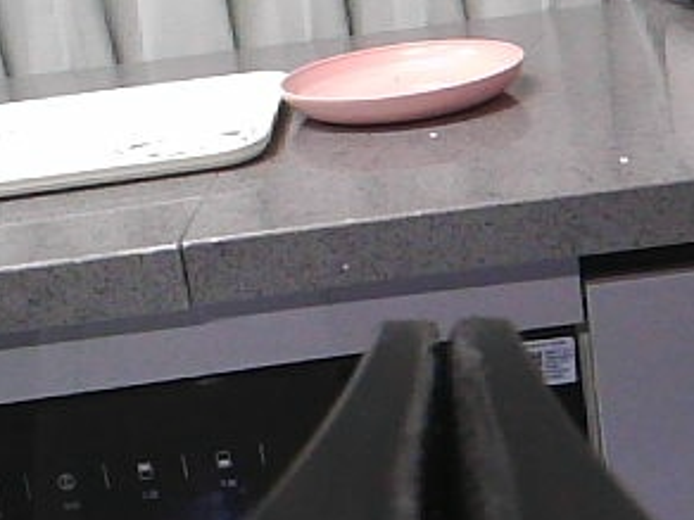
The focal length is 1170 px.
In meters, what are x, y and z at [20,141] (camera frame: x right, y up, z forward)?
(-0.260, 0.096, 0.967)

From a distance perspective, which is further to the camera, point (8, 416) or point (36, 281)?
point (8, 416)

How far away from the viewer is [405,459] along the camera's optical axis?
65 mm

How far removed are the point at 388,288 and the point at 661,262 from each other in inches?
6.20

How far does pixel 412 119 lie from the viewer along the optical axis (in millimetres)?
838

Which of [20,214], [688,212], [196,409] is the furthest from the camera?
[20,214]

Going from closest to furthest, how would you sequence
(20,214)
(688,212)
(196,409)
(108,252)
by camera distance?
1. (688,212)
2. (108,252)
3. (196,409)
4. (20,214)

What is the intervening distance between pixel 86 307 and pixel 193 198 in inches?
3.97

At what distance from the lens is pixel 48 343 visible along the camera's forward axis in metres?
0.717

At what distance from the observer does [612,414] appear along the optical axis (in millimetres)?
706

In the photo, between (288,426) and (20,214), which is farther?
(20,214)

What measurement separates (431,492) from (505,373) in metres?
0.040

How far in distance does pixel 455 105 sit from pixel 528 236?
0.209m

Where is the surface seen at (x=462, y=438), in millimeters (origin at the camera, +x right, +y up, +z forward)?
(6, -10, 67)

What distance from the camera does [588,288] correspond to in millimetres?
672

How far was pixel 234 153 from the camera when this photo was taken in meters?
0.808

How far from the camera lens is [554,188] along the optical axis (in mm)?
654

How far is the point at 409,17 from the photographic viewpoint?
4.078ft

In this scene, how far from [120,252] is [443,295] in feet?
0.608

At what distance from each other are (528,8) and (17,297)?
70.4cm

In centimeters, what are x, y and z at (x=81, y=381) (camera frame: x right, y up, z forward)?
(-15.5, -7.0, 73.1)

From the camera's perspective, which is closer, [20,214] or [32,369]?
[32,369]

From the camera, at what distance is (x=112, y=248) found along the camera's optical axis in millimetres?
700
